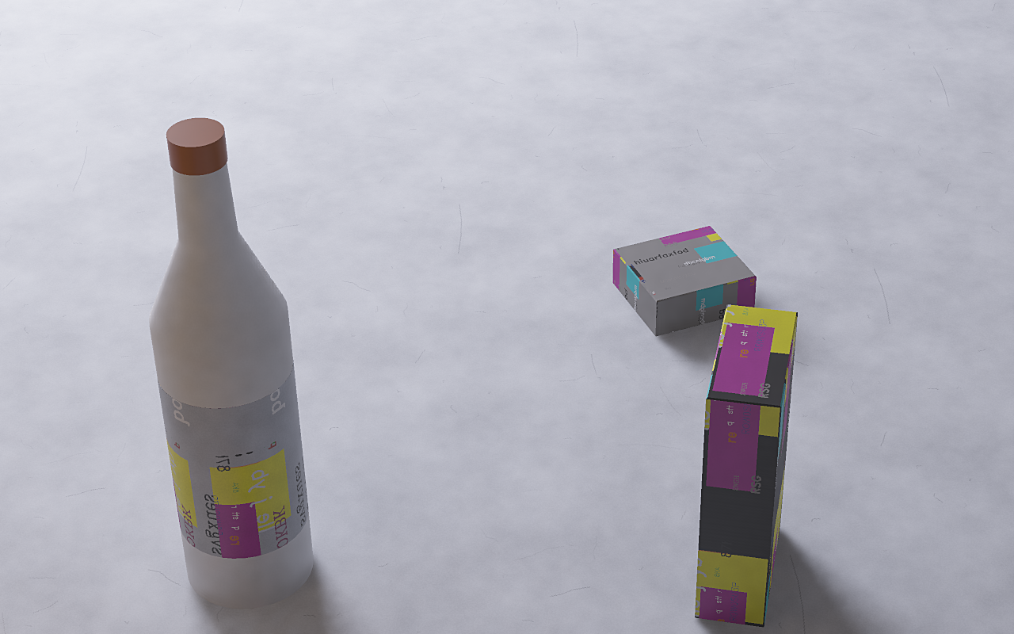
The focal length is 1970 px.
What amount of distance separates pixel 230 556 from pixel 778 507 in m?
0.319

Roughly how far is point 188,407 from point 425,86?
0.649 meters

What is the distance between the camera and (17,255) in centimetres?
146.9

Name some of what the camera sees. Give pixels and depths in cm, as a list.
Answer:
- box (682,280): 137.3 cm

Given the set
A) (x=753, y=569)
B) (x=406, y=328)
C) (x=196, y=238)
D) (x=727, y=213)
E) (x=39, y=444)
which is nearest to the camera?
(x=196, y=238)

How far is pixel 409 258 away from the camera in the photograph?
145.6 cm

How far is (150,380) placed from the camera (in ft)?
4.401

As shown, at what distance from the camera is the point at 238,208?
4.978 ft

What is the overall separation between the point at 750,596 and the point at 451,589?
0.177 metres

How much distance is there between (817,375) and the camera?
133.2 centimetres

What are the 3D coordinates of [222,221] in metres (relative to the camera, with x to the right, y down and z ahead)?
(-0.149, -0.050, 1.033)

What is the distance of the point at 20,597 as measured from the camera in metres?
1.170

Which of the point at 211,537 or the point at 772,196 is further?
the point at 772,196

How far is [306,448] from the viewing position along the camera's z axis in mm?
1279

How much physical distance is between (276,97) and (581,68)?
0.262m

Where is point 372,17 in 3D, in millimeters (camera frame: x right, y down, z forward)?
(-121, -269, 1773)

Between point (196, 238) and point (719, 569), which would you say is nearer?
point (196, 238)

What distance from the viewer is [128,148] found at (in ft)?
5.227
